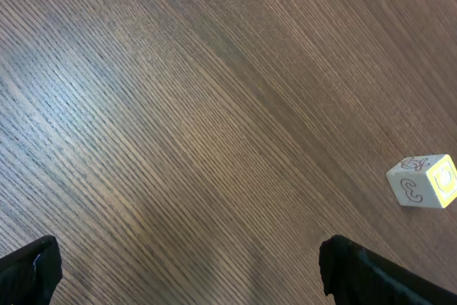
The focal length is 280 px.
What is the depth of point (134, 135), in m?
0.165
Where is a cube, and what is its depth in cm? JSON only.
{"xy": [425, 180], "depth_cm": 19.5}
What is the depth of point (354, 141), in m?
0.218
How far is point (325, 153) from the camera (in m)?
0.208
